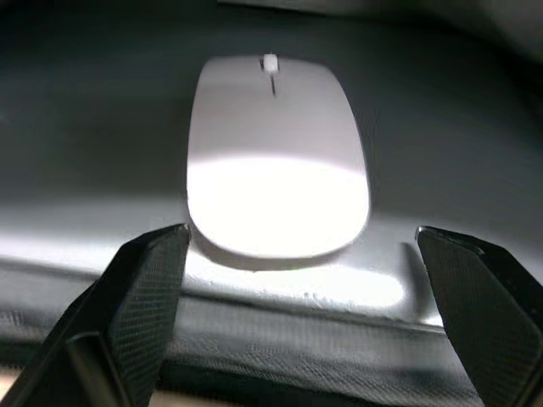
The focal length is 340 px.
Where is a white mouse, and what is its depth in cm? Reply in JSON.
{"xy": [275, 157], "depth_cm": 10.0}
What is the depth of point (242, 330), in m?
0.096
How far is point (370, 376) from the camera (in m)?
0.090
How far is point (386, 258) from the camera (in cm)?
10.8
